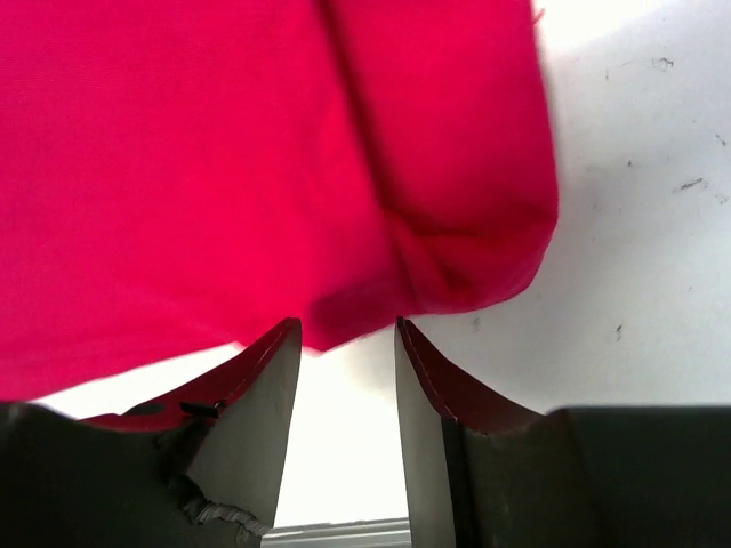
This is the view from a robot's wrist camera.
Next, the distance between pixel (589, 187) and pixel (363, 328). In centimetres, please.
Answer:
9.5 centimetres.
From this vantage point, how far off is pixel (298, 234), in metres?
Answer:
0.171 metres.
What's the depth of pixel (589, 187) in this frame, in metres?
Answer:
0.141 metres.
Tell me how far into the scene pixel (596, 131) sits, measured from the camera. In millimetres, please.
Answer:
133 millimetres.
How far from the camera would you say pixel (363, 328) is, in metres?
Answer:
0.180 metres.
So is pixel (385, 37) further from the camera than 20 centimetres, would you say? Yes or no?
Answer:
No.
